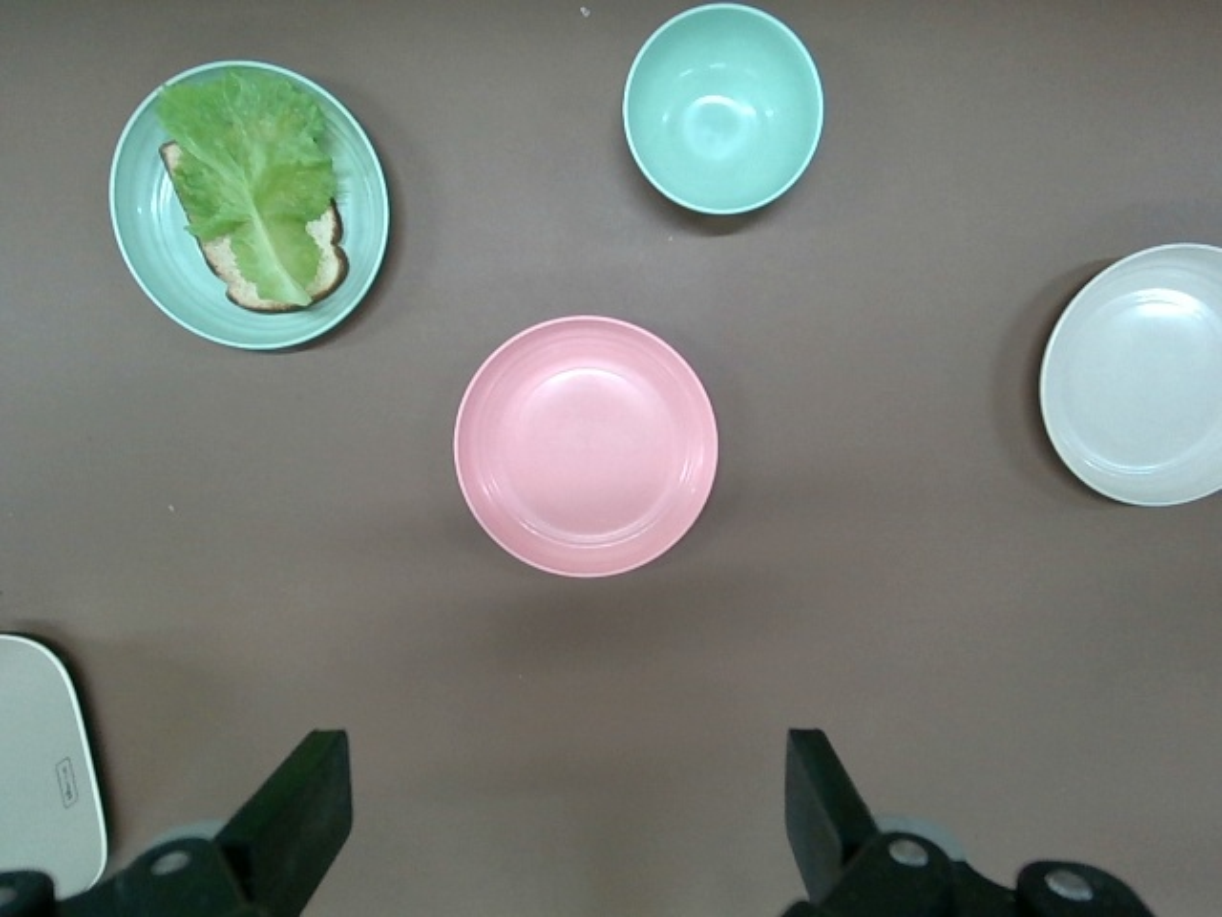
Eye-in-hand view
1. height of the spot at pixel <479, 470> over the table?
Approximately 1.6 centimetres
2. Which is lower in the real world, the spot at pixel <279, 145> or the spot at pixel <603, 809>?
The spot at pixel <603, 809>
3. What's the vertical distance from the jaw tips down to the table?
Approximately 42.3 centimetres
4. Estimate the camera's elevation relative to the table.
Approximately 57.7 centimetres
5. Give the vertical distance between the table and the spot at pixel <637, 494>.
Approximately 0.0 centimetres
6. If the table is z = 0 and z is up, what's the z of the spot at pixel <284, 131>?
Approximately 2.9 centimetres
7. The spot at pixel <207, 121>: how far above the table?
Approximately 3.3 centimetres
